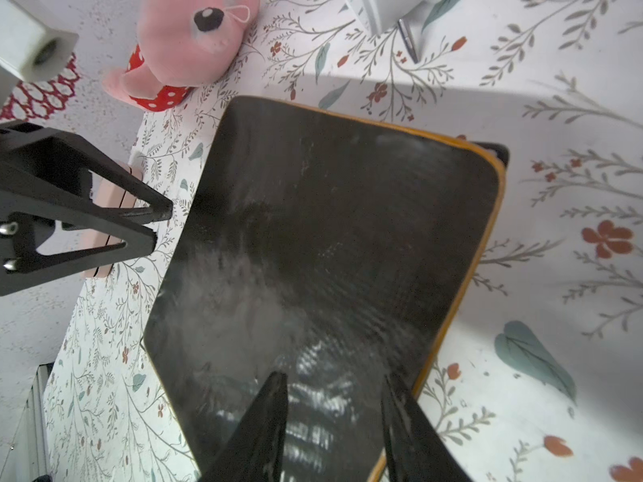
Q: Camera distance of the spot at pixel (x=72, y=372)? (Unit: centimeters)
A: about 44.7 cm
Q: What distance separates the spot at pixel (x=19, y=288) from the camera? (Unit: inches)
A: about 6.3 in
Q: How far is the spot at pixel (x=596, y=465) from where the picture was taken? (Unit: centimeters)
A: about 9.7 cm
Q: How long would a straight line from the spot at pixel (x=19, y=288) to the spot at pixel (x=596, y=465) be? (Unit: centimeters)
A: about 28.2 cm
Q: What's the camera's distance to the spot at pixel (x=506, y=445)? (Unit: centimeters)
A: about 11.3 cm
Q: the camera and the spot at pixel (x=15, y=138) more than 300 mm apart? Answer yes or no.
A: no
